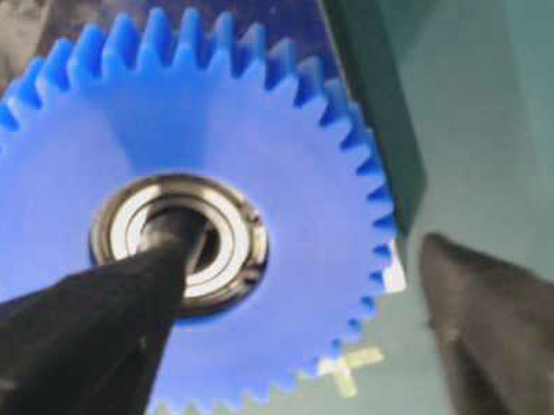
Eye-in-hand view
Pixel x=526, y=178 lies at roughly 23 cm from the camera.
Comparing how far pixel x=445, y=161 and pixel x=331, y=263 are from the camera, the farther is pixel x=445, y=161.
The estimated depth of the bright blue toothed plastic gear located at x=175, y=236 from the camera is 17 cm.
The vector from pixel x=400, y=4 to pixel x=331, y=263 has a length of 8 cm.
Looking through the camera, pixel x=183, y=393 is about 19 cm away.
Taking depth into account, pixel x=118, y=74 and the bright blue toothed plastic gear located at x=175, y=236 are 3 cm apart.
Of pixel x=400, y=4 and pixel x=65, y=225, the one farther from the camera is pixel x=400, y=4.
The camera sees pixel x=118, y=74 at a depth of 16 cm.
